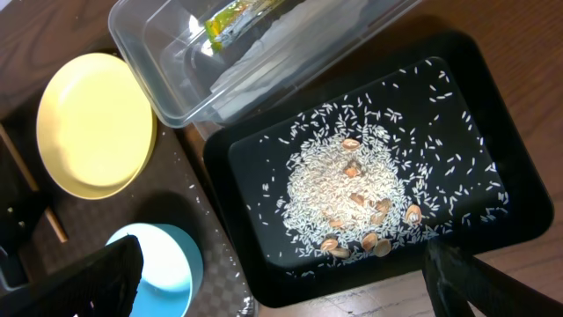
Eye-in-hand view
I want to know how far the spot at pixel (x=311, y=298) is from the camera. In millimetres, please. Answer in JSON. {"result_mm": 281}
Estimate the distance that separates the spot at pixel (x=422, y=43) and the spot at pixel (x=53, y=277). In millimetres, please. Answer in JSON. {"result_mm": 297}
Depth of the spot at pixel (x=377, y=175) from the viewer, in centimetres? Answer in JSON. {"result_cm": 28.5}
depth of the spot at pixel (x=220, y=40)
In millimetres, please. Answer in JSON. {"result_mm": 314}
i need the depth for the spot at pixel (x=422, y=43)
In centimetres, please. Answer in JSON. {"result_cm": 25.9}
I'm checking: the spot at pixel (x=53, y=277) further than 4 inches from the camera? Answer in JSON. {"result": false}
